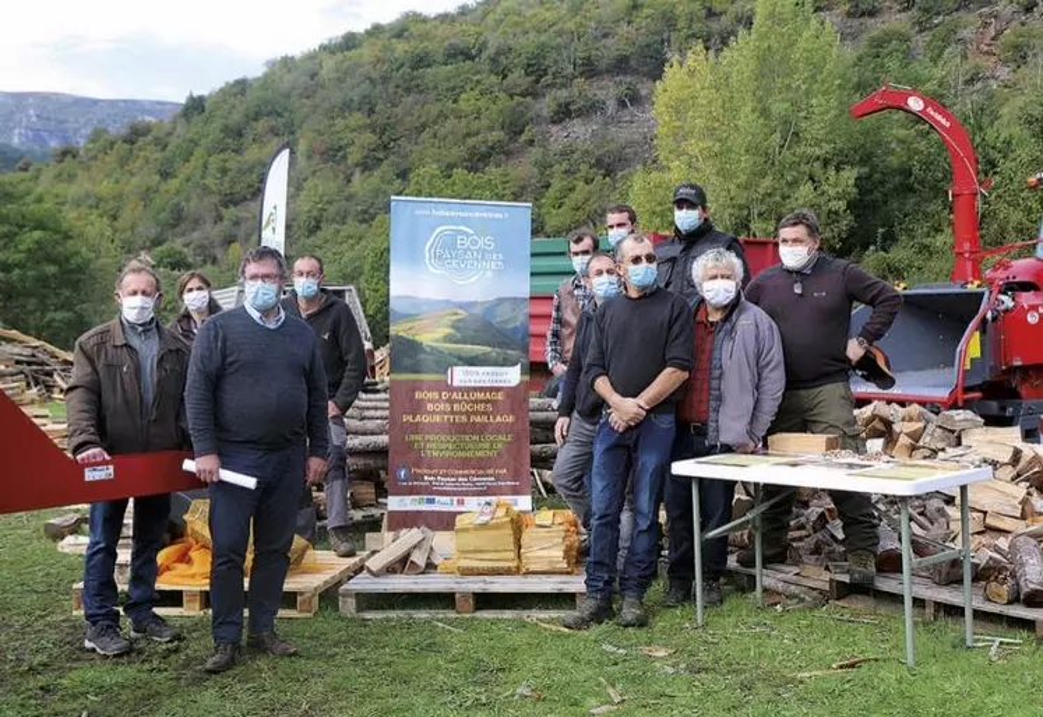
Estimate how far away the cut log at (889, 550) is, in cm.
549.6
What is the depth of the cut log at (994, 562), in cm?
524.2
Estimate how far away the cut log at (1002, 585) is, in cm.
485.9
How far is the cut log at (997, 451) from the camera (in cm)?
777.3
